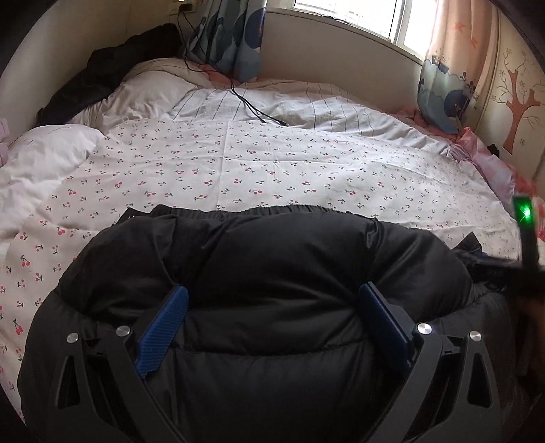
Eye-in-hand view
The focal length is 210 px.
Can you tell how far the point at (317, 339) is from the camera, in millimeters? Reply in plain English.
From the viewpoint of this photo, the point at (317, 339) is 103 mm away.
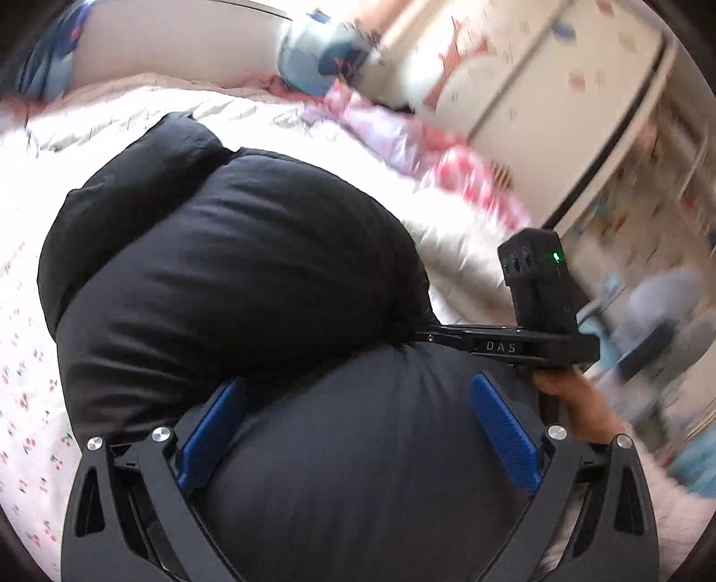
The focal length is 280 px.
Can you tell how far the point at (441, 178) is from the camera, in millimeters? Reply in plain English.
From the viewpoint of this photo, the point at (441, 178) is 747 mm away.
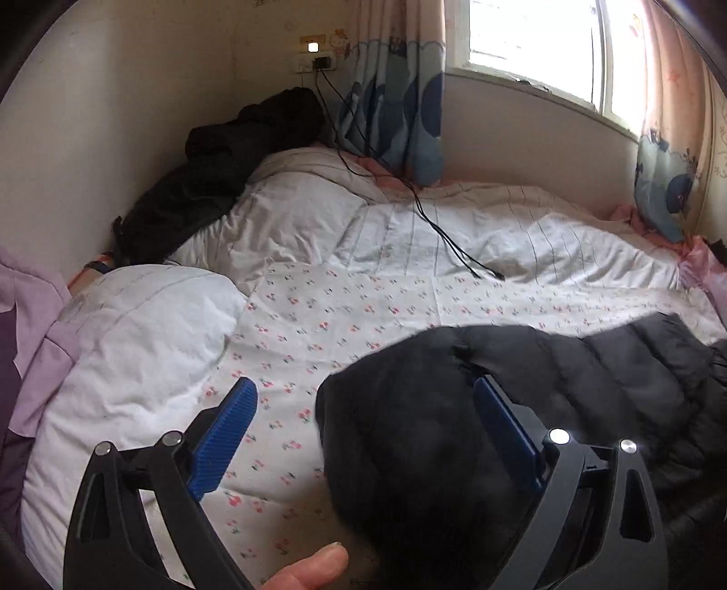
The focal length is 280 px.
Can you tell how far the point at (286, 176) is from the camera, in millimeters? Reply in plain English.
From the viewpoint of this photo, the point at (286, 176) is 555 mm away.
